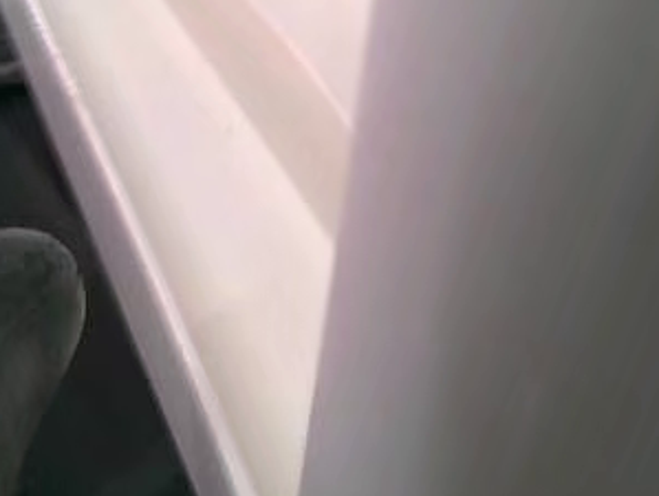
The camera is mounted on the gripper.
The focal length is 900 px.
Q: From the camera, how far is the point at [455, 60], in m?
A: 0.076 meters
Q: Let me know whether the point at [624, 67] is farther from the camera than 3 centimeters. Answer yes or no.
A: yes
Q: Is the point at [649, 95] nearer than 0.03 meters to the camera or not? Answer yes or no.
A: no
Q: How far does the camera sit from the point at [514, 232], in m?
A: 0.081 meters
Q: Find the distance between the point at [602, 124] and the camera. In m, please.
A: 0.073 meters
